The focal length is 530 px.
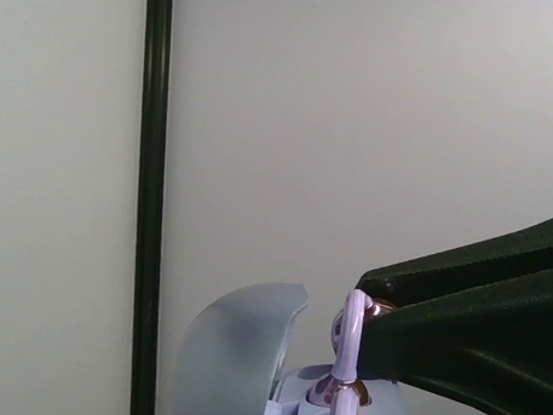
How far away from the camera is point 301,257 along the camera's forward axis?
77.9 centimetres

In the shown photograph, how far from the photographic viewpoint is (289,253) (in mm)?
788

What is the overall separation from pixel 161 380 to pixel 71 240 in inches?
11.66

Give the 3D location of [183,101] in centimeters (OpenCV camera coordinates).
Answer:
(-14.8, -17.3, 87.1)

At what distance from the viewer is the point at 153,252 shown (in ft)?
2.937

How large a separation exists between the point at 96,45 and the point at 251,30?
0.223m

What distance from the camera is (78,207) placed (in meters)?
0.783

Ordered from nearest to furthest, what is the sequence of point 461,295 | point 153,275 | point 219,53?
1. point 461,295
2. point 219,53
3. point 153,275

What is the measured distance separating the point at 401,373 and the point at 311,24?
2.340ft

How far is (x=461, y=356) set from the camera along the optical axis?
10.9 cm

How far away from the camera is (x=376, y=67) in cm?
71.3

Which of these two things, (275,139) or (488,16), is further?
(275,139)

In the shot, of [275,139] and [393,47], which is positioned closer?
[393,47]

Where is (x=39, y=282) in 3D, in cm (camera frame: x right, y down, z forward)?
(-31.2, 9.9, 74.1)

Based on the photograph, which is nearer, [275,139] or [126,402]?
[275,139]

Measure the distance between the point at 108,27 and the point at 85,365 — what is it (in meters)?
0.503

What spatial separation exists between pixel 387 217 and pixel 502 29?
0.937 feet

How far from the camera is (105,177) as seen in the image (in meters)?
0.822

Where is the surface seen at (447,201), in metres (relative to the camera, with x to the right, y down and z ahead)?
(0.225, -0.008, 0.673)

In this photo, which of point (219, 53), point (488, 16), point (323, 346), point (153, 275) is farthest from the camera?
point (153, 275)

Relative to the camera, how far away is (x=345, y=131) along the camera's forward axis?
2.426 feet

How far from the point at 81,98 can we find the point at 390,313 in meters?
0.741

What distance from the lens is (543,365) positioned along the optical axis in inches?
4.17
